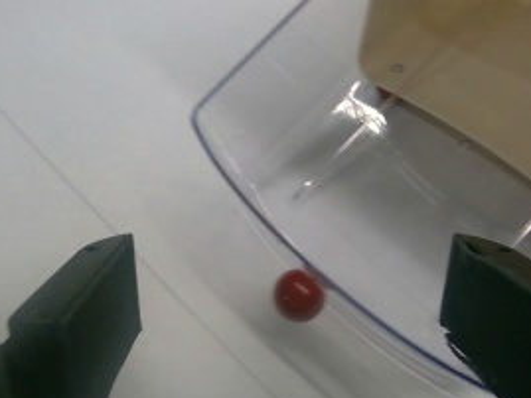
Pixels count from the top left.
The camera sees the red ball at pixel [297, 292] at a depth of 13cm.
